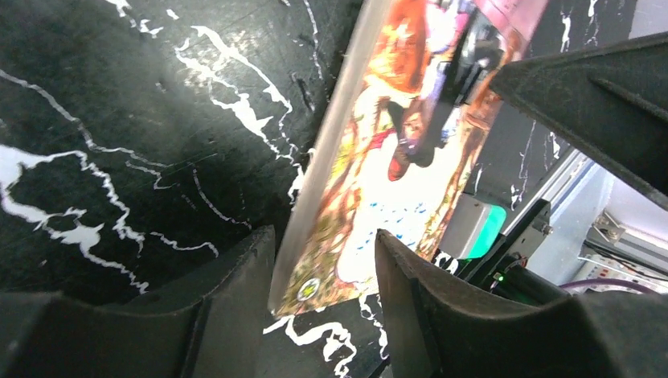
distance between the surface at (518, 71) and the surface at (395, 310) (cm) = 11.6
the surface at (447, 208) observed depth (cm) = 23.0
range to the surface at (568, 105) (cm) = 14.2
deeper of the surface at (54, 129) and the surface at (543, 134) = surface at (543, 134)
